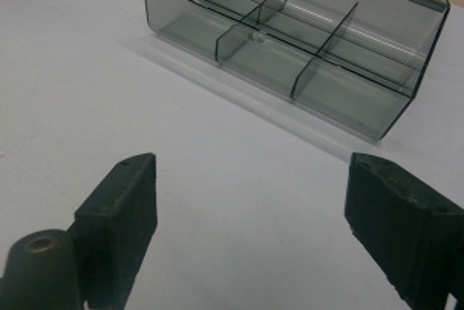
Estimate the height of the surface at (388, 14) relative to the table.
It's 2.5 cm up.
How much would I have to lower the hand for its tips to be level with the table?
I'd estimate 5.9 cm.
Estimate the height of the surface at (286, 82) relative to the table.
Its height is 1.6 cm.
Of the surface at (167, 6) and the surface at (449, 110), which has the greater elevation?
It's the surface at (167, 6).
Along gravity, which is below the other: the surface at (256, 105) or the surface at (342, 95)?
The surface at (256, 105) is lower.
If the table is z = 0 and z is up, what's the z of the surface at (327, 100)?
It's 1.6 cm up.
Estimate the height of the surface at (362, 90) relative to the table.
It's 3.6 cm up.
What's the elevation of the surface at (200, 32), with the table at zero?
It's 2.5 cm up.
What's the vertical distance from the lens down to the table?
It's 15.1 cm up.
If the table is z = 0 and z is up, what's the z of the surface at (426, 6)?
It's 4.0 cm up.
